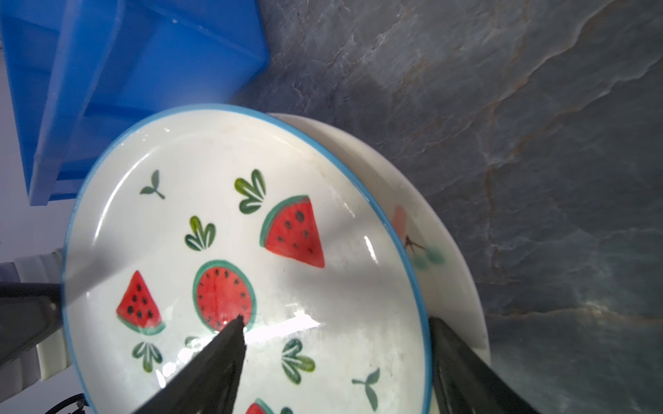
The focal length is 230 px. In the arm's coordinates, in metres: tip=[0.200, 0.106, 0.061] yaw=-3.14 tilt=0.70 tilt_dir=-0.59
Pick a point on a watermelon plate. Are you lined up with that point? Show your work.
Watermelon plate: pixel (233, 222)
Going straight down, the gripper lands at: (348, 317)
Offset right in the picture ~ -0.060 m
Offset up in the picture ~ 0.037 m
Picture right, in the arm's axes = (cos(yaw), sin(yaw)) = (cos(-3.14), sin(-3.14)) = (-1.000, -0.002)
Picture up, in the arm's axes = (-sin(yaw), cos(yaw)) = (0.002, -1.000)
Move = offset right * picture right + offset up * picture up = -0.060 * (-1.000, -0.002) + 0.037 * (0.002, -1.000) = (0.060, -0.037) m
Target = tip + move = (0.200, 0.106) + (0.060, -0.037) = (0.260, 0.069) m
Distance to move = sqrt(0.060**2 + (-0.037)**2) = 0.070 m
Lined up (within 0.02 m)? 0.070 >= 0.02, so no
